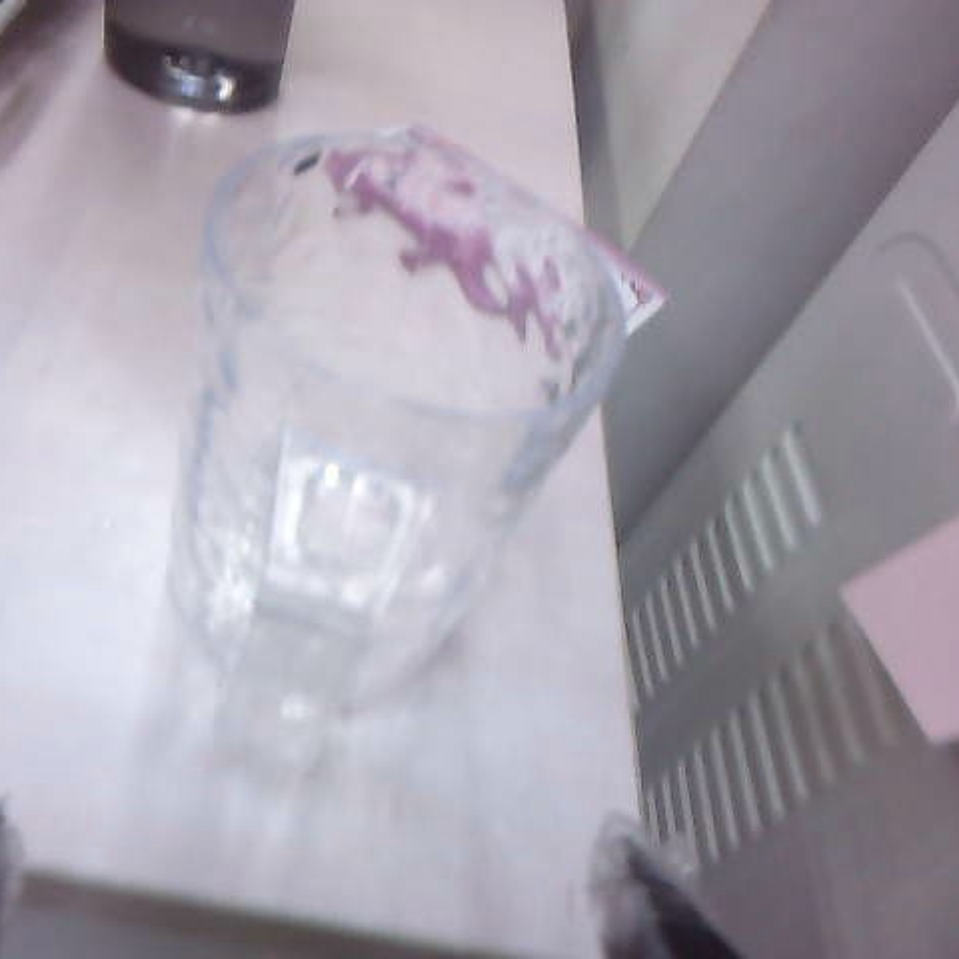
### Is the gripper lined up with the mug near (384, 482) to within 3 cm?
Yes

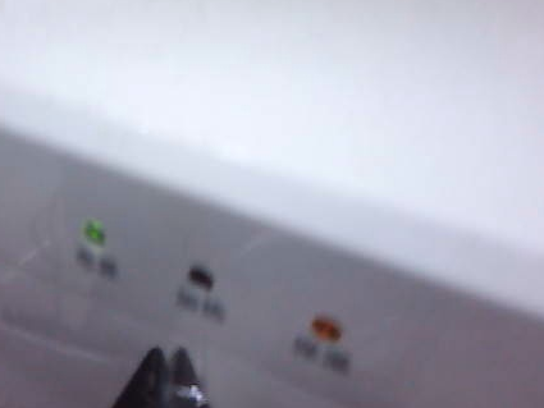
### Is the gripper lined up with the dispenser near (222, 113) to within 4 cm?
Yes

